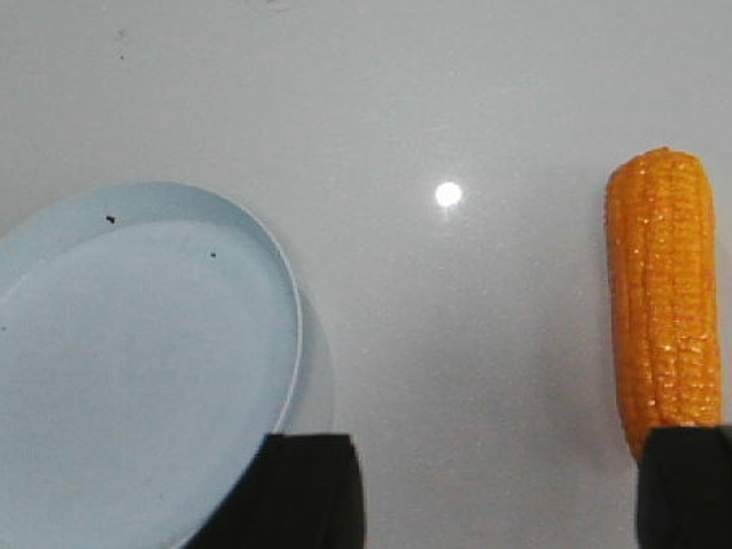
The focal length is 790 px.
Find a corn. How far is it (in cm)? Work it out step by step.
Location: (663, 298)
Endpoints: (611, 304), (716, 300)
Size in pixels = √((716 - 611)² + (304 - 300)²) = 105 px
True size ≈ 3.9 cm
Depth = focal length · true size / size in pixels = 790 · 3.9 / 105 = 29.3 cm
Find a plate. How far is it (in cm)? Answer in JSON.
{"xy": [68, 392], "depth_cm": 37.1}
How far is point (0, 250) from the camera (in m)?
0.39
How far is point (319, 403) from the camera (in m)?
0.35
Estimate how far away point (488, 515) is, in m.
0.32
